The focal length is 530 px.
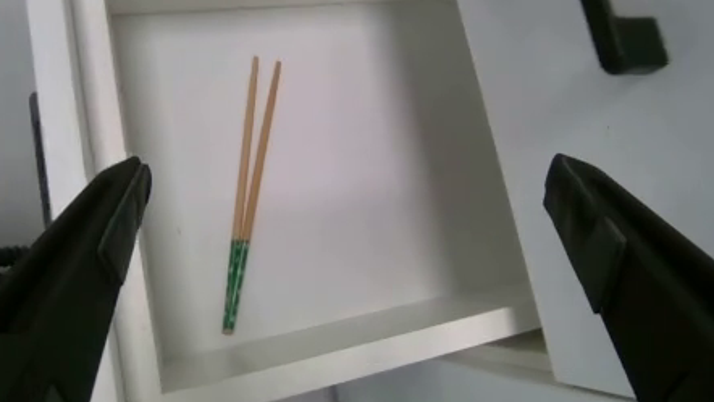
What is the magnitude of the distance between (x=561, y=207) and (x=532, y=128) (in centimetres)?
17.6

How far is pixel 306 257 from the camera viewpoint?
1.455ft

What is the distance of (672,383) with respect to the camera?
0.085 meters

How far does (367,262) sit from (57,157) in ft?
0.901

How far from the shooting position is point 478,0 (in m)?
0.302

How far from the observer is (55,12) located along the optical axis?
246 mm

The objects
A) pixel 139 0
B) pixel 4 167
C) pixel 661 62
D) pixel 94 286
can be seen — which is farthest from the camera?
pixel 4 167

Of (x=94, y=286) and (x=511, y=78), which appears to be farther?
(x=511, y=78)

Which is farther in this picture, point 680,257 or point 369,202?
point 369,202

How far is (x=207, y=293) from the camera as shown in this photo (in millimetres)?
416

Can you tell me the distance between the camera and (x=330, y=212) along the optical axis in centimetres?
45.3

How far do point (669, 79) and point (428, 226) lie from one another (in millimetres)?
279

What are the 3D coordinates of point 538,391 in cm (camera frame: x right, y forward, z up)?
(10.2, 31.5, -10.9)

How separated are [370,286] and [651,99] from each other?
0.931 ft

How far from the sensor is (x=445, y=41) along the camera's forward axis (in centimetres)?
49.7

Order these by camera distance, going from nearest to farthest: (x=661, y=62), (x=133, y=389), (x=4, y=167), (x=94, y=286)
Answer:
(x=94, y=286)
(x=661, y=62)
(x=133, y=389)
(x=4, y=167)

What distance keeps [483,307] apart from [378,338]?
0.079 meters

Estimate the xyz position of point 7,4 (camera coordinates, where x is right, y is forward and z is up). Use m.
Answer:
(-0.516, 0.721, 0.290)

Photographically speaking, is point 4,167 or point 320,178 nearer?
point 320,178

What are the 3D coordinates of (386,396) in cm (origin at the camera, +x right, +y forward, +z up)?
(2.7, 53.4, -19.3)

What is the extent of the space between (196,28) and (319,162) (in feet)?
0.515

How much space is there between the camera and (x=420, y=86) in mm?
487

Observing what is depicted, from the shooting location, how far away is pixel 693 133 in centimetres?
20.5
